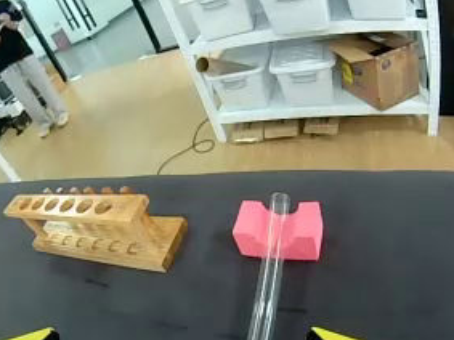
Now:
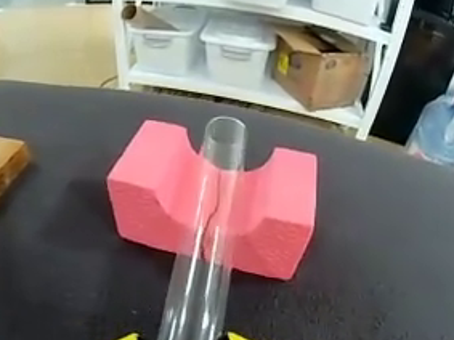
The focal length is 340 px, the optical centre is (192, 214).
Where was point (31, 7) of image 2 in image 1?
[106, 67]
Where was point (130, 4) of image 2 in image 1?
[201, 58]
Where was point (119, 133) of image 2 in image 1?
[231, 202]
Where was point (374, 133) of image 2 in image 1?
[444, 113]
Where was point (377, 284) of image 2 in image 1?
[365, 255]
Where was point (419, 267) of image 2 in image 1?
[393, 242]
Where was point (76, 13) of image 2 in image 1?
[151, 65]
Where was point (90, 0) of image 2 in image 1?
[160, 50]
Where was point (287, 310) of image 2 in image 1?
[318, 273]
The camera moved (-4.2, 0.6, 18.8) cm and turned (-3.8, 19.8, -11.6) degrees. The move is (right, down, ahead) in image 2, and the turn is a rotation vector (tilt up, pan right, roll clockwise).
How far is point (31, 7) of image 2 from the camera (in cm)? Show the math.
Match in image 1: (106, 67)
Lens distortion: too large to triangulate
Depth by eye ≈ 304.0 cm
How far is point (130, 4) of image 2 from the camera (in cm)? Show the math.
Match in image 1: (201, 58)
Lens distortion: too large to triangulate
Depth by eye ≈ 120.5 cm
